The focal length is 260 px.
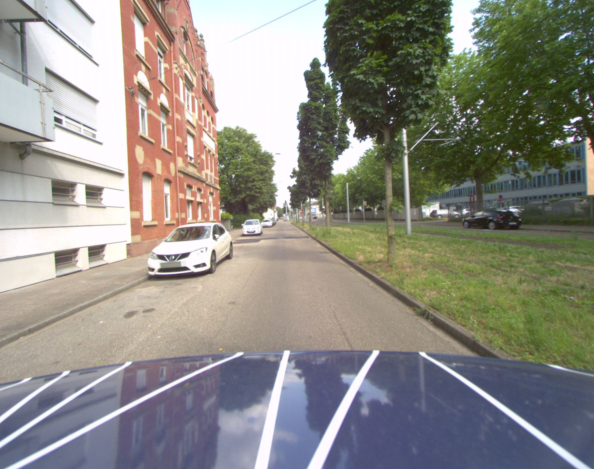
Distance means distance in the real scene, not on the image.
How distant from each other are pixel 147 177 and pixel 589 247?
18.0 metres

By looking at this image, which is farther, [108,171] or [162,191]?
[162,191]

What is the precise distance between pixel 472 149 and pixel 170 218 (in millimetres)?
26342

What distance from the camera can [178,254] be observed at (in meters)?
7.07

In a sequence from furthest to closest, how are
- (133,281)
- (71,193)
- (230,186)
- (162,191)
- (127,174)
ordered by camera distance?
(230,186), (162,191), (127,174), (71,193), (133,281)

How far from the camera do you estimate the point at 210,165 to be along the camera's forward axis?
23.9 metres

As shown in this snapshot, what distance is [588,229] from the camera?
1679cm

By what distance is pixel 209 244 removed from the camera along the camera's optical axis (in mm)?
7929

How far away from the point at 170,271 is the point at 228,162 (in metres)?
36.5

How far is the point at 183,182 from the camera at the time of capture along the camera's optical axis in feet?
53.3

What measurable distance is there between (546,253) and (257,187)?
3649cm

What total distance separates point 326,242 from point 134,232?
945cm

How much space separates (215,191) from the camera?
24.6m

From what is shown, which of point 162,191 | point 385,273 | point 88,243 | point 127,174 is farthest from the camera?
point 162,191

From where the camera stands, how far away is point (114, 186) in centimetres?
984

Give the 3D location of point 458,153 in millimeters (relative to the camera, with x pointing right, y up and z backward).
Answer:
(18623, 9464, -30770)

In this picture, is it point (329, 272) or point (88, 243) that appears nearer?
point (329, 272)

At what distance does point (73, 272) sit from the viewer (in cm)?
797

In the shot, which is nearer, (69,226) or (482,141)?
(69,226)

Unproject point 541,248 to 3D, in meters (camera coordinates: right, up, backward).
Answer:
(8.89, -0.49, -10.04)

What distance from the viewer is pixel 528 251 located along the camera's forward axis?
8.88 metres

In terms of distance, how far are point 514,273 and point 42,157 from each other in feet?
40.4

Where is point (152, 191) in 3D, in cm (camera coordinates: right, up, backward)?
(-727, 215, -1283)
